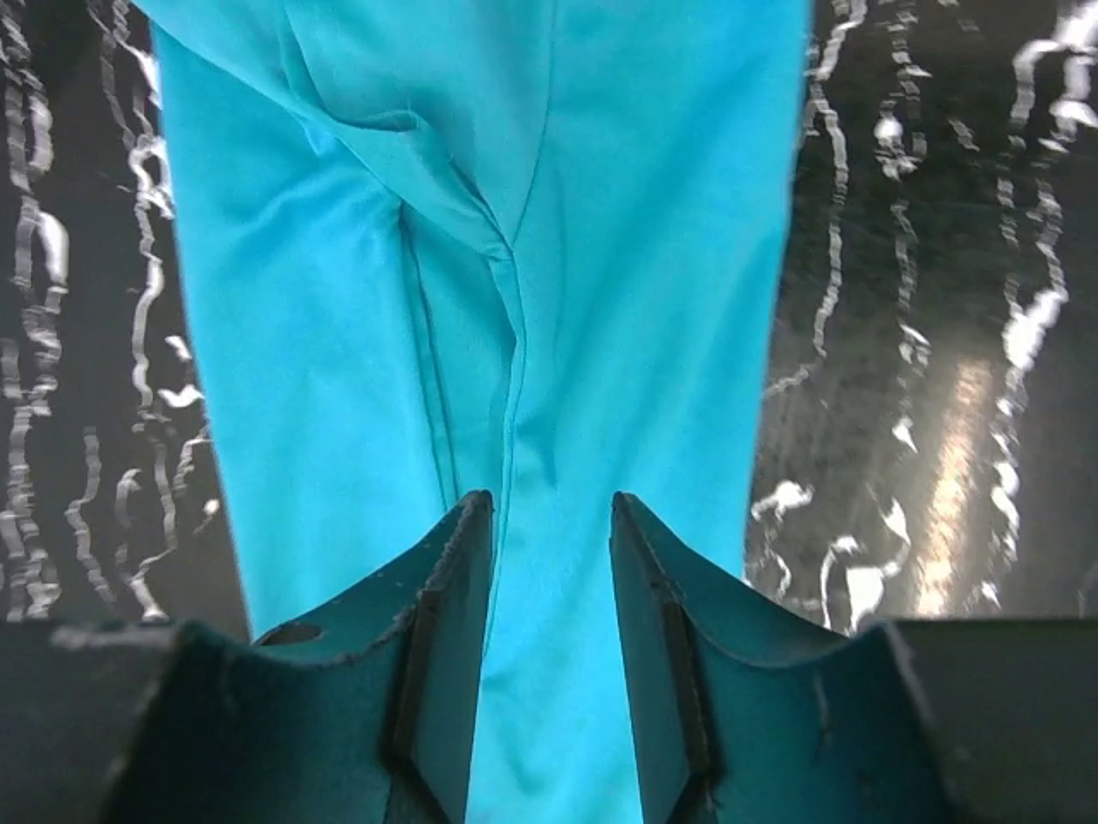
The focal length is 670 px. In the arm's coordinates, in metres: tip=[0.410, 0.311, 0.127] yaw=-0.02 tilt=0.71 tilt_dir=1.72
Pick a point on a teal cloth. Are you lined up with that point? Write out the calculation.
Teal cloth: at (482, 227)
Spot straight below the gripper: (591, 426)
Gap right in the picture ≈ -0.034 m
Gap up in the picture ≈ 0.069 m
Picture right, in the arm's axes = (cos(yaw), sin(yaw)) = (cos(-0.02), sin(-0.02)) = (1.000, -0.020)
Picture up, in the arm's axes = (-sin(yaw), cos(yaw)) = (0.020, 1.000)
Move = gap right × picture right + gap up × picture up = -0.034 × (1.000, -0.020) + 0.069 × (0.020, 1.000) = (-0.033, 0.070) m
Target = tip + move = (0.410, 0.311) + (-0.033, 0.070) = (0.377, 0.381) m
Length of the move = √((-0.033)² + 0.070²) = 0.077 m
Lined up (within 0.02 m)? 0.077 ≥ 0.02, so no
